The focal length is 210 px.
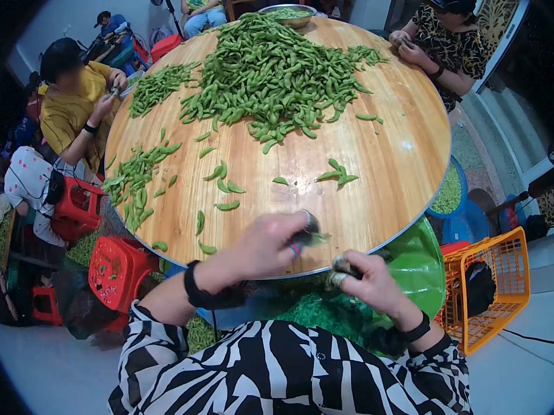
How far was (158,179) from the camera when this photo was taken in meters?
0.445

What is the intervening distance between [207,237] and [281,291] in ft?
0.699

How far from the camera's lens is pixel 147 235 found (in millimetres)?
404

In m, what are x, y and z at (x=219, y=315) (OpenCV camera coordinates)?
(-0.129, 0.231, 0.406)

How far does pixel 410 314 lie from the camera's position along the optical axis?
0.772 feet

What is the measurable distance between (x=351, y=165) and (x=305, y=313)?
12.00 inches

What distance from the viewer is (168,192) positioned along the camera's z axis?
43.2 cm

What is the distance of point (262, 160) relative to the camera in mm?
436

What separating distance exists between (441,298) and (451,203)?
586 mm

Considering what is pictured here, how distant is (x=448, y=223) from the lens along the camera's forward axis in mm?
927

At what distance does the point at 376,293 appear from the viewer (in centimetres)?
24.5

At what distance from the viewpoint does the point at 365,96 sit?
47.9 centimetres

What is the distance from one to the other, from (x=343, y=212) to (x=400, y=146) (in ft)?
0.745

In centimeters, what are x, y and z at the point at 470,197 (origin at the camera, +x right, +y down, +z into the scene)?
(146.1, -10.0, 111.4)

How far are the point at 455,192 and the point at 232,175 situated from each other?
3.122 ft

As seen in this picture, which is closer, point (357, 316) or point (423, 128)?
point (357, 316)

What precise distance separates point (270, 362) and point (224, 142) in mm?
436

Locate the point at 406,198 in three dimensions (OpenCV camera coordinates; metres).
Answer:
(0.270, -0.022, 0.388)

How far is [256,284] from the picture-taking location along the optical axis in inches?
19.02
